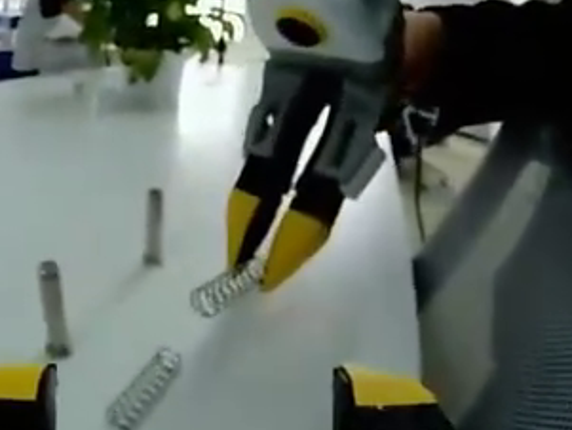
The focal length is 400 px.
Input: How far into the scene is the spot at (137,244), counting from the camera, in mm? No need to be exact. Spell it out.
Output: three hundred fifteen millimetres
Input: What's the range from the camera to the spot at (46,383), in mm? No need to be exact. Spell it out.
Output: eighty-five millimetres
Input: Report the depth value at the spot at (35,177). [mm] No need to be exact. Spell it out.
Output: three hundred ninety-eight millimetres
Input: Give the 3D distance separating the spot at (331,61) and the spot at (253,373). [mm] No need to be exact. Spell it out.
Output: one hundred seventy-eight millimetres
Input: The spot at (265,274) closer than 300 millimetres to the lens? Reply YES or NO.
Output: YES
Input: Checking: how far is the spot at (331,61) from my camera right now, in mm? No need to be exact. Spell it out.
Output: two hundred ten millimetres
